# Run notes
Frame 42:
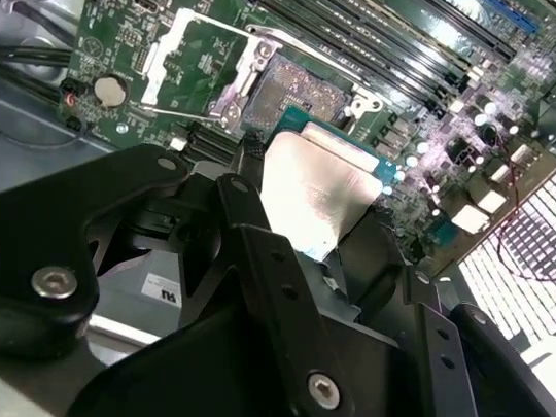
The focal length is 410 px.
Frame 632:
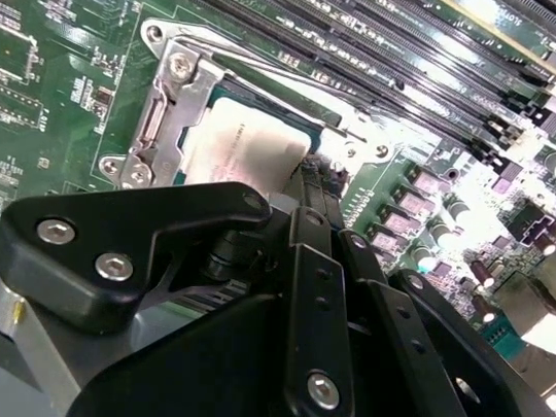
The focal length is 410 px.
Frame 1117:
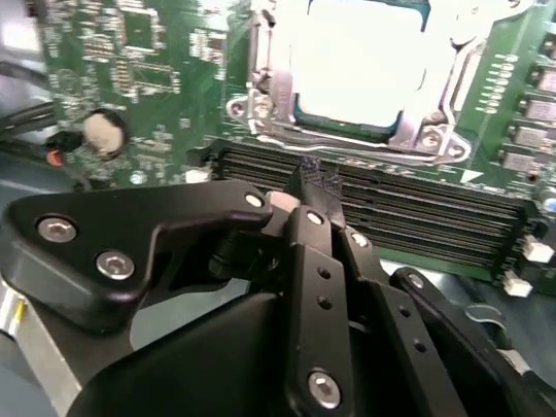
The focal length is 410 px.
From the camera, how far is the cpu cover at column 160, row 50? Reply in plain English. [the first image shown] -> Along the camera's viewing axis, the cpu cover at column 160, row 50 is 21.6 centimeters out.
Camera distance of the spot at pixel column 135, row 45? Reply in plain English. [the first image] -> Relative to the camera, the spot at pixel column 135, row 45 sits at a depth of 26.1 centimeters.
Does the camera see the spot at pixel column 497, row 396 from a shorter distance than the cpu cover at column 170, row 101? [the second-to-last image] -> yes
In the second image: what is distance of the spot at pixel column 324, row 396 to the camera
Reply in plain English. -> The camera is separated from the spot at pixel column 324, row 396 by 6.1 centimeters.
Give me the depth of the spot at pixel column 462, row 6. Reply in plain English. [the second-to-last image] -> As far as I can tell, the spot at pixel column 462, row 6 is 13.6 centimeters from the camera.
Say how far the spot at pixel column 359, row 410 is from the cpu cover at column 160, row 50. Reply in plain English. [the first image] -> The straight-line distance between the spot at pixel column 359, row 410 and the cpu cover at column 160, row 50 is 20.3 centimeters.
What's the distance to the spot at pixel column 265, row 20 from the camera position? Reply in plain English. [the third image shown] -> The spot at pixel column 265, row 20 is at a depth of 15.3 centimeters.
